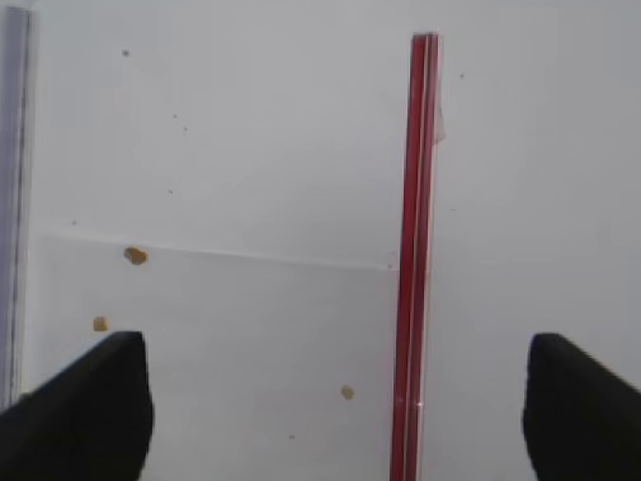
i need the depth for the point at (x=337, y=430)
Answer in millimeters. 253 mm
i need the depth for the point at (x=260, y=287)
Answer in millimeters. 252 mm
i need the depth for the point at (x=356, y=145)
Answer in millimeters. 247 mm
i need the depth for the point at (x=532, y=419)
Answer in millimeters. 117 mm
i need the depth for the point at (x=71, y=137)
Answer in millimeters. 253 mm
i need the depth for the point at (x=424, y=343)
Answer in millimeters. 249 mm
